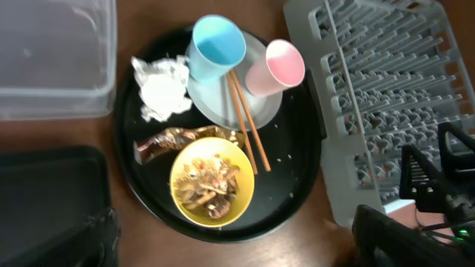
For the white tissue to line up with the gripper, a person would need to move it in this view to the right.
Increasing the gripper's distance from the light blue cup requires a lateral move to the right.
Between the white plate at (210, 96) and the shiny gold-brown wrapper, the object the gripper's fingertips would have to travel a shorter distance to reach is the shiny gold-brown wrapper.
